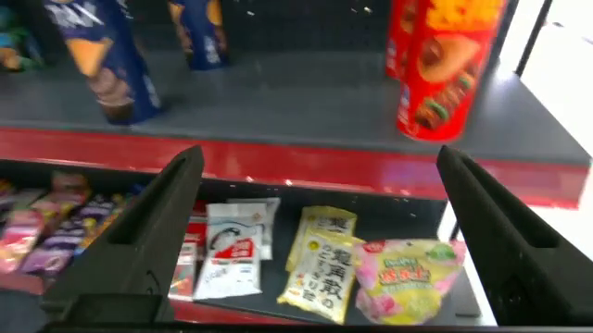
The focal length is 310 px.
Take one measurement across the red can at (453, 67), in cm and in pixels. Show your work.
Real span ≈ 6.0 cm
Edges: (409, 59), (481, 73)
Span in pixels = sqrt((481 - 409)^2 + (73 - 59)^2) = 73 px
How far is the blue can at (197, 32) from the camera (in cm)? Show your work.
Real span ≈ 7.0 cm
Edges: (178, 36), (223, 28)
Span in pixels = sqrt((223 - 178)^2 + (36 - 28)^2) = 46 px
Distance from the camera = focal length * real span / span in pixels = 310 * 7.0 / 46 = 47.2 cm
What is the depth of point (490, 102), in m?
0.347
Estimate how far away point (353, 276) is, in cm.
64.0
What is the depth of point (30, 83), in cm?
50.5
